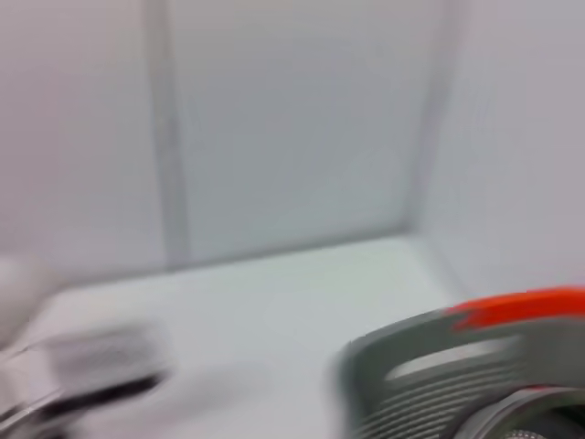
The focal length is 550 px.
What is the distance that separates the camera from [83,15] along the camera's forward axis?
22.27 inches

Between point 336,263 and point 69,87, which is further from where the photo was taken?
point 336,263

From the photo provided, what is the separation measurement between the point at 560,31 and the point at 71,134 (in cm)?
51.2

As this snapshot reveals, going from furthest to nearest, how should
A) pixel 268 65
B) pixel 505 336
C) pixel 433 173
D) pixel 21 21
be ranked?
1. pixel 433 173
2. pixel 268 65
3. pixel 21 21
4. pixel 505 336

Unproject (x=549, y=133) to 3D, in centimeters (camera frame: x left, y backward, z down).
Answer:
(-23.6, -52.6, -8.4)

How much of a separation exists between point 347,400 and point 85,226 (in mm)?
423

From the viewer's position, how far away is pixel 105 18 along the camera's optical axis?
57.3cm

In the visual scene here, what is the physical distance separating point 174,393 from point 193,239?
0.218m

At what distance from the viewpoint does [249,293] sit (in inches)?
29.44

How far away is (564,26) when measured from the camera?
49.8 centimetres

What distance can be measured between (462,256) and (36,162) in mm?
521

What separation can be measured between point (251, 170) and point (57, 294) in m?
0.305

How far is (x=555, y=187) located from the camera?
20.66 inches

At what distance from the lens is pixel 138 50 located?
599mm

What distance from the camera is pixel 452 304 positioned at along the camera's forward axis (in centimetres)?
72.8

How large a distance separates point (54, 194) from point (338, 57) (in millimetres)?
376

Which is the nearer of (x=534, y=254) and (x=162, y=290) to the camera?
(x=534, y=254)

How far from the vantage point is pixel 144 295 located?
74.3cm

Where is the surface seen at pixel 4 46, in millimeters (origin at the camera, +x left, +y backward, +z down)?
(295, -561, -177)

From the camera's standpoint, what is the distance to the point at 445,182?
0.720 meters

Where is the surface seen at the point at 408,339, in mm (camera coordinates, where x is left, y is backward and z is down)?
(-85, -428, 90)

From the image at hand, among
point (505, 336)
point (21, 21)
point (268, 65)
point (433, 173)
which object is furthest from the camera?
point (433, 173)

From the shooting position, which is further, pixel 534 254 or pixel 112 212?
pixel 112 212
